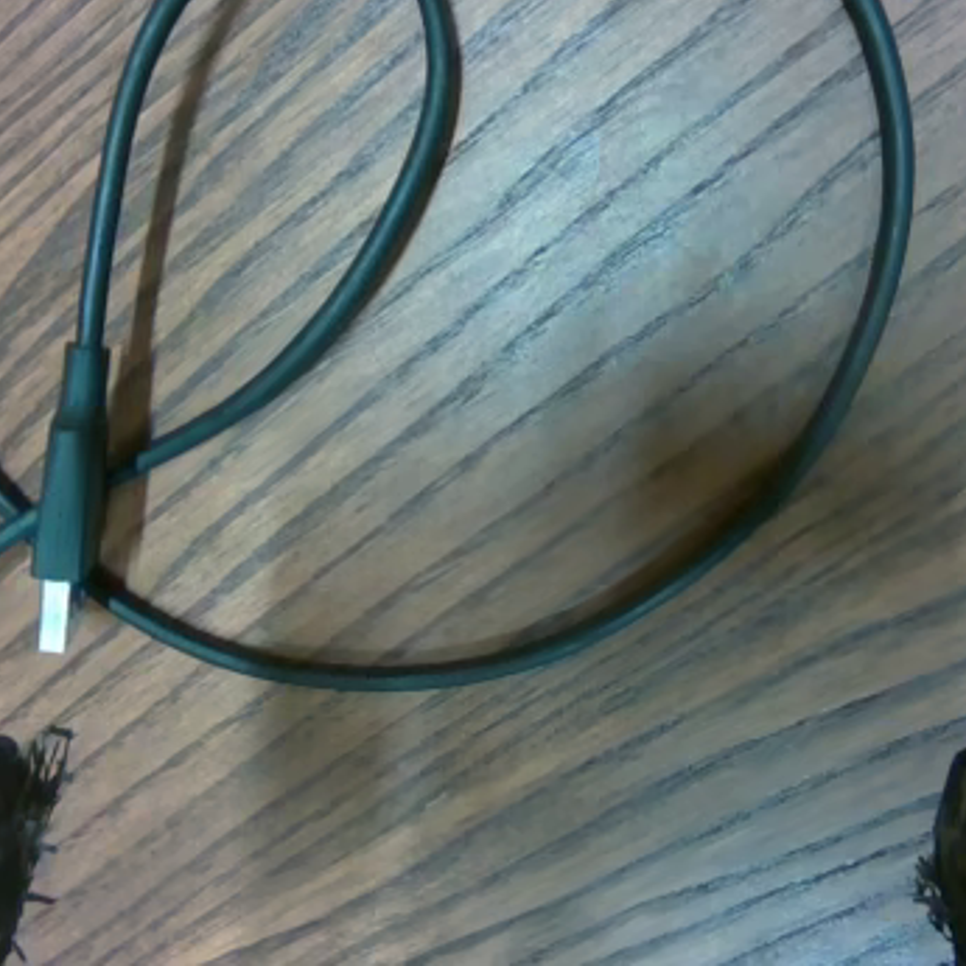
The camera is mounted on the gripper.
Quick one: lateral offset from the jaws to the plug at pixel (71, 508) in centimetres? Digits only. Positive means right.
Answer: -7.0
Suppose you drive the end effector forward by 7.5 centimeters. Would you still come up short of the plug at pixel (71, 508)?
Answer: No.
